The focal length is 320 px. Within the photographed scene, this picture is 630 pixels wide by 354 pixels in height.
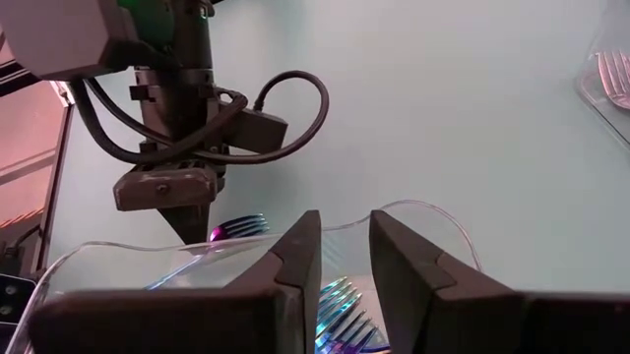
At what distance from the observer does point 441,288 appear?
0.060 metres

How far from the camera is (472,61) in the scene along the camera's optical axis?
353 mm

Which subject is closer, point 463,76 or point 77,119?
point 463,76

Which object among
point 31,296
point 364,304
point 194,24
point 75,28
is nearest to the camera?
point 75,28

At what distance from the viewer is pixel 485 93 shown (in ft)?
1.068

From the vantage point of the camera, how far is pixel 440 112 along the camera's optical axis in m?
0.326

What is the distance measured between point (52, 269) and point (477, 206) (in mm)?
415

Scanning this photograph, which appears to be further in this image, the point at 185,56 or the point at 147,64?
the point at 185,56

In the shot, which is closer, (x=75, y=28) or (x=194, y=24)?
(x=75, y=28)

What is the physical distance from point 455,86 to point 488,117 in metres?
0.053

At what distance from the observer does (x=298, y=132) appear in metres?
0.353

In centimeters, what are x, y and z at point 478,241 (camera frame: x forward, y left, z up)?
(25.2, -13.2, -5.1)

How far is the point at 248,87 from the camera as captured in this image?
0.413 m

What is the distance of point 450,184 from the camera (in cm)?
28.3

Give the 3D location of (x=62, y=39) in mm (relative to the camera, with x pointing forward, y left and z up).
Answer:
(143, 113, 62)

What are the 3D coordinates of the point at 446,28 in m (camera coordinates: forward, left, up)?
(0.391, -0.164, 0.184)

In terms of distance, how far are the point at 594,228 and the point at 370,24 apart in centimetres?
33.7

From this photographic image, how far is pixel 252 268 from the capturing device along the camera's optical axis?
0.066 metres

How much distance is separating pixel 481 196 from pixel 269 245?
0.626 feet

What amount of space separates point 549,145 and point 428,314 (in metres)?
0.293

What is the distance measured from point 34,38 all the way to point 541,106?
0.382m

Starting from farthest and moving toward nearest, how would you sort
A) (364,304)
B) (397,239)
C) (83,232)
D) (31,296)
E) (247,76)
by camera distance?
(247,76) → (83,232) → (31,296) → (364,304) → (397,239)

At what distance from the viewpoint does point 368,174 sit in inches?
12.07
